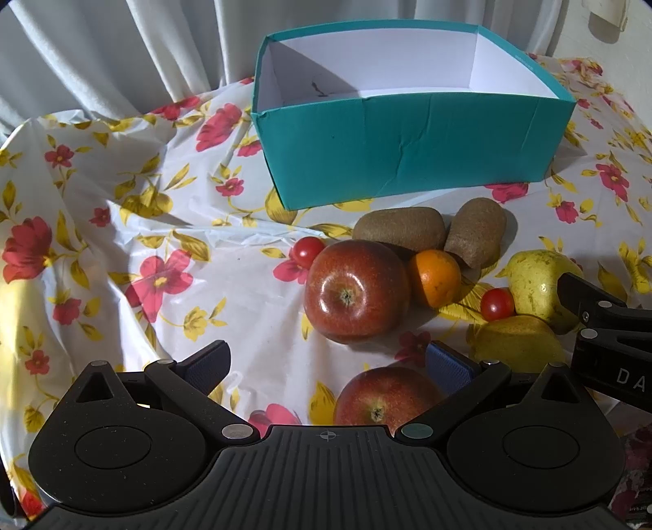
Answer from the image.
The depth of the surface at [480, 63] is 12 in.
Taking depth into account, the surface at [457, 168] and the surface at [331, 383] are 8 in apart.
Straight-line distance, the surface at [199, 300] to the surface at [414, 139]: 9 in.
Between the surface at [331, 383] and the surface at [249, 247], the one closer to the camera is the surface at [331, 383].
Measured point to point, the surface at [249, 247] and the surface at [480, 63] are 15 in apart.
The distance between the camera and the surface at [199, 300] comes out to 10 in.
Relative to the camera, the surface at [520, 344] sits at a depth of 6 in.
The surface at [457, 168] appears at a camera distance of 10 in.
